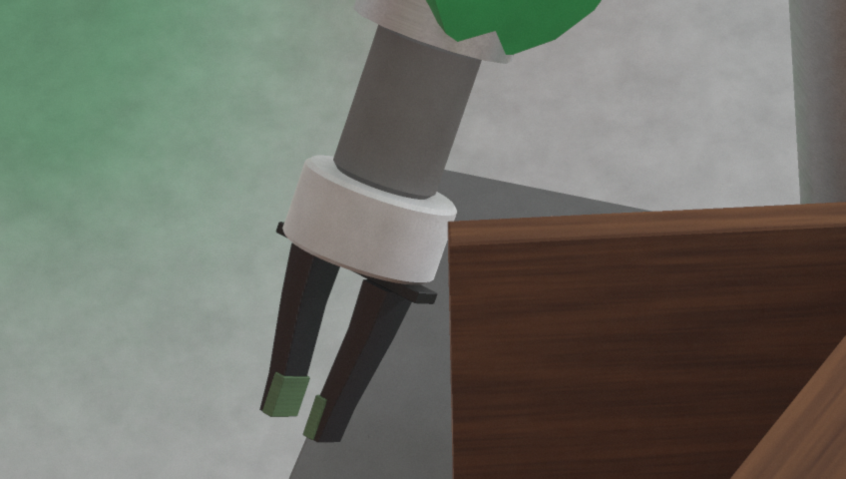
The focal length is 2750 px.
Say the depth of the point at x=318, y=249. 1.31 m.
Does the point at x=182, y=155 or the point at x=816, y=4 sit farther from the camera? The point at x=182, y=155.
whether the point at x=325, y=341 is farther from the viewer than the point at x=740, y=281 Yep.
whether the point at x=604, y=281 is farther from the viewer than the point at x=136, y=364 Nope.
